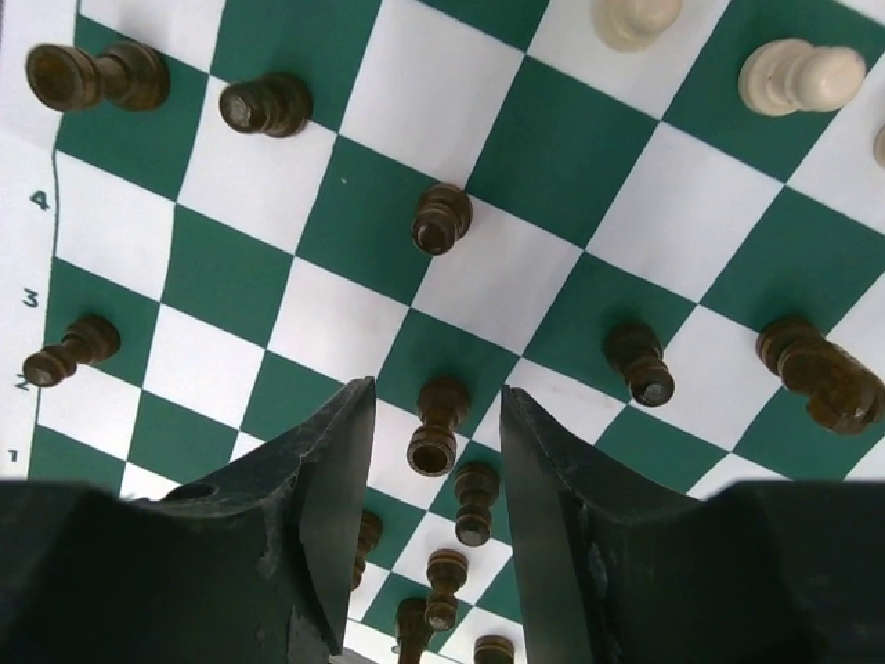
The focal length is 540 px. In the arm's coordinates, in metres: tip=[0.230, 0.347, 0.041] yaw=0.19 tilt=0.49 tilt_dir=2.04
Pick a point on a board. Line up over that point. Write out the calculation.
Board: pixel (253, 266)
Spot straight below the gripper: (445, 361)
Error right in the picture ≈ -0.059 m
Error up in the picture ≈ 0.029 m
Picture right, in the arm's axes = (cos(yaw), sin(yaw)) = (cos(0.19), sin(0.19)) = (0.982, 0.189)
Picture up, in the arm's axes = (-sin(yaw), cos(yaw)) = (-0.189, 0.982)
Move = error right × picture right + error up × picture up = -0.059 × (0.982, 0.189) + 0.029 × (-0.189, 0.982) = (-0.063, 0.017) m
New position = tip + move = (0.230, 0.347) + (-0.063, 0.017) = (0.167, 0.364) m
Length of the move = √((-0.063)² + 0.017²) = 0.065 m
Lined up before moving (within 0.02 m)? 0.065 ≥ 0.02, so no
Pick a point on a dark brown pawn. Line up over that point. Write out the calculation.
Dark brown pawn: pixel (90, 339)
Spot straight below the gripper: (445, 361)
Error right in the picture ≈ -0.113 m
Error up in the picture ≈ 0.003 m
Picture right, in the arm's axes = (cos(yaw), sin(yaw)) = (cos(0.19), sin(0.19)) = (0.982, 0.189)
Picture up, in the arm's axes = (-sin(yaw), cos(yaw)) = (-0.189, 0.982)
Move = error right × picture right + error up × picture up = -0.113 × (0.982, 0.189) + 0.003 × (-0.189, 0.982) = (-0.112, -0.018) m
New position = tip + move = (0.230, 0.347) + (-0.112, -0.018) = (0.118, 0.329) m
Length of the move = √((-0.112)² + (-0.018)²) = 0.113 m
Lined up before moving (within 0.02 m)? 0.113 ≥ 0.02, so no
